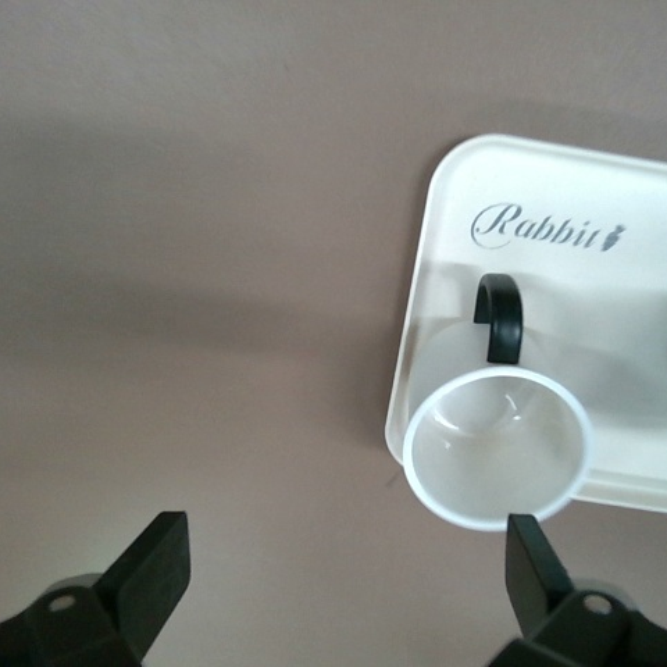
Input: Tell me whether the black handle at (498, 302) is left or right of the end effector.
Output: right
Input: camera image wise should i go up or down to be aiming at the black handle at (498, 302)
Output: up
Input: Quick one: fingertip distance to the white cup at (498, 437)?
Output: 8.2 inches
Input: Teleop check — nudging the hand 8 inches forward, would it still be short of the black handle at (498, 302)? Return a boolean.
Output: false
